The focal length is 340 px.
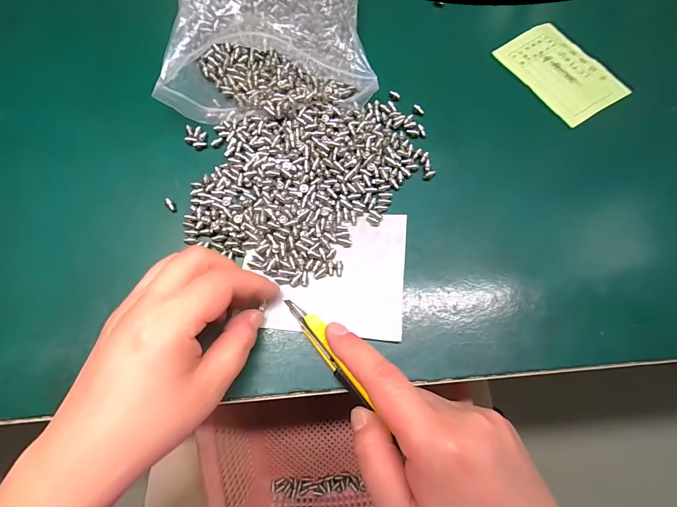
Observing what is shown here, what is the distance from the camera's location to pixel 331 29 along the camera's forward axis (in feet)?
0.967

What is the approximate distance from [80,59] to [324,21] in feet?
2.179

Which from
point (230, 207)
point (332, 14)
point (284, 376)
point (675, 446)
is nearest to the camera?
point (284, 376)

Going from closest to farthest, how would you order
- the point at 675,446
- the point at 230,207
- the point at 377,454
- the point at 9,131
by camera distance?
the point at 377,454 < the point at 230,207 < the point at 9,131 < the point at 675,446

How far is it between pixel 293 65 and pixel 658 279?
0.520 metres

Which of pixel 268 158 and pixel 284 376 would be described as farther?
pixel 268 158

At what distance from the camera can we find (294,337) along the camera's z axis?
0.220 meters

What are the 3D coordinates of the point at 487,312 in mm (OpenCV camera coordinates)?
(97, 38, 222)

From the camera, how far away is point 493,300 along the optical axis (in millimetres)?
225

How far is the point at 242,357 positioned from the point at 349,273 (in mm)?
86

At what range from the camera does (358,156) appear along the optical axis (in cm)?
25.6

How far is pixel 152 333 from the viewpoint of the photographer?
0.158m

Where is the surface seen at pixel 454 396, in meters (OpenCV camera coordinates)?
(0.099, 0.122, 0.293)

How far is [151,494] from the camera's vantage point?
35.3cm

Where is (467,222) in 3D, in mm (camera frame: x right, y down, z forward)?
(93, -23, 248)

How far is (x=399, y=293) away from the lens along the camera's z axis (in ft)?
0.743

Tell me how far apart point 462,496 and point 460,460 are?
0.043 ft

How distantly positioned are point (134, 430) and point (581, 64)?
40.8 cm

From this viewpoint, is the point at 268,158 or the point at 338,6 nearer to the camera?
the point at 268,158

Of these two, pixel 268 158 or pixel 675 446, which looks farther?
pixel 675 446

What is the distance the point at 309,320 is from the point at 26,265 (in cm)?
89.4

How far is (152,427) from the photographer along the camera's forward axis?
156 mm

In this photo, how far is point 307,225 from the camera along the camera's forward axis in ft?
0.782
